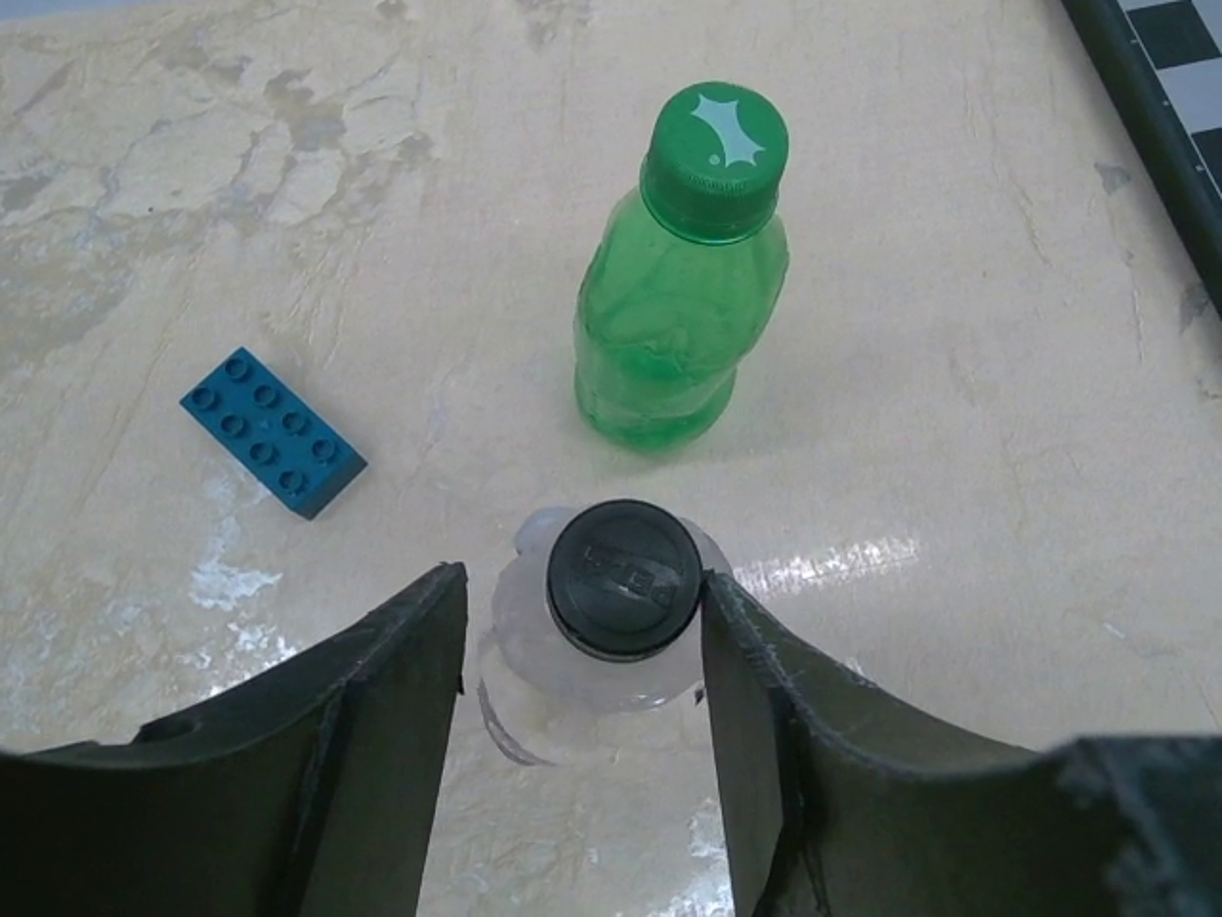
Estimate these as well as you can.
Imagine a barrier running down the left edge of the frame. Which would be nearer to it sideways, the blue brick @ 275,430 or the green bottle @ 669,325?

The blue brick.

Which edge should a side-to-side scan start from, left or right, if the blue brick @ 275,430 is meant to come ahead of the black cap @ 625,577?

Left.

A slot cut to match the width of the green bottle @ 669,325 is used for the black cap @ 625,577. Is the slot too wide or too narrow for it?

Too wide.

